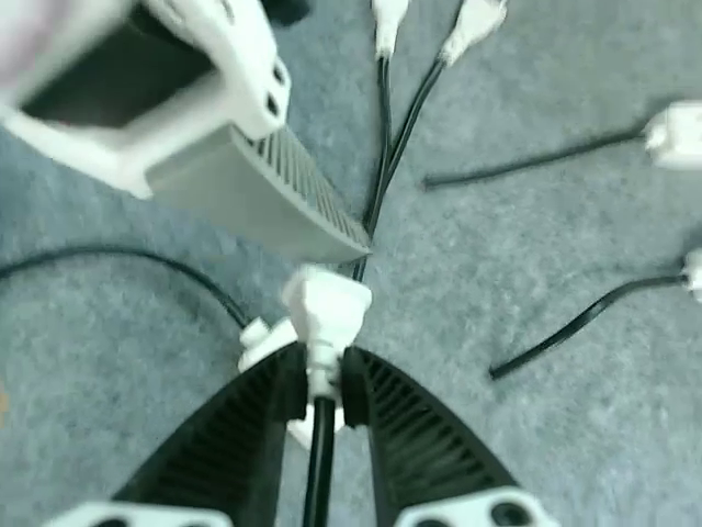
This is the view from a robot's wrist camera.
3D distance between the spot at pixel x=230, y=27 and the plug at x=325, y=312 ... 7.5cm
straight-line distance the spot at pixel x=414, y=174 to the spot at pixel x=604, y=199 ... 10.5cm
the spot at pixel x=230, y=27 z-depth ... 7.7cm
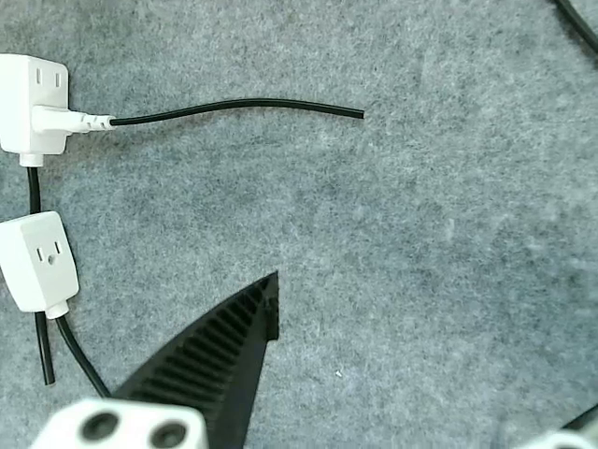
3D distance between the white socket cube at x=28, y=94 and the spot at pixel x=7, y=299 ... 12.6cm
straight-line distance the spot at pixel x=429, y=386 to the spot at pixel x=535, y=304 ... 6.0cm
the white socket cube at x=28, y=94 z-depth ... 20.4cm
